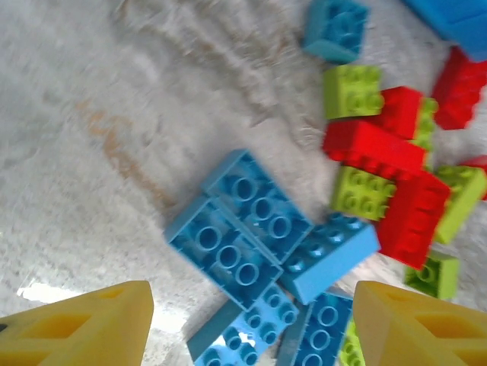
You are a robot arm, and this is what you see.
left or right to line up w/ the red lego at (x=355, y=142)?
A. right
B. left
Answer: A
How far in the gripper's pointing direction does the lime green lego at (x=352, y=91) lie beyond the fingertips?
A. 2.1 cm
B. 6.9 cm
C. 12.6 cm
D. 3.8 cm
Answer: C
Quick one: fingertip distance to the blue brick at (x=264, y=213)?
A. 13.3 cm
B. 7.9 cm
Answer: B
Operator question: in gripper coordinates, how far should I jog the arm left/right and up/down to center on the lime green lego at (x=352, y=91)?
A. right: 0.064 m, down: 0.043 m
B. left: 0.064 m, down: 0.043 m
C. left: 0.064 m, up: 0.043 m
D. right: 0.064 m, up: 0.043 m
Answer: D
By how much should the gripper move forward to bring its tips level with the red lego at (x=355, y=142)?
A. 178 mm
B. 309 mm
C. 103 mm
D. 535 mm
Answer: C
